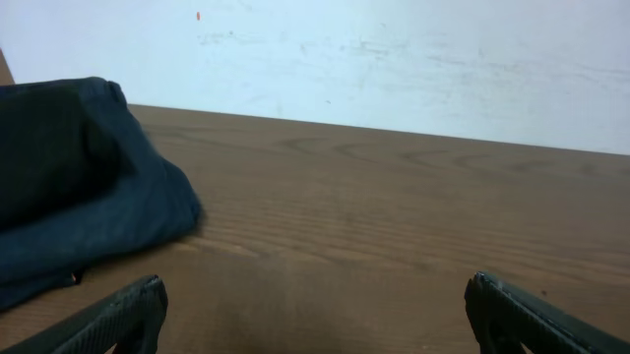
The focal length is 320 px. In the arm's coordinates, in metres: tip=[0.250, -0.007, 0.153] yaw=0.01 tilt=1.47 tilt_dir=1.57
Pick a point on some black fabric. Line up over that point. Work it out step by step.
Black fabric: pixel (60, 155)
Going straight down, the gripper lands: below the image
Gap right in the image ≈ -0.177 m
Gap up in the image ≈ 0.135 m
Image right, in the arm's axes = (cos(yaw), sin(yaw)) = (cos(0.01), sin(0.01)) = (1.000, 0.010)
Image up, in the arm's axes = (-sin(yaw), cos(yaw)) = (-0.010, 1.000)
Move = gap right * image right + gap up * image up = -0.177 * (1.000, 0.010) + 0.135 * (-0.010, 1.000) = (-0.178, 0.133) m
Target = tip + move = (0.250, -0.007) + (-0.178, 0.133) = (0.072, 0.126) m
Distance to move = sqrt((-0.178)^2 + 0.133^2) = 0.222 m
Lined up to begin with (within 0.02 m)? 0.222 >= 0.02, so no
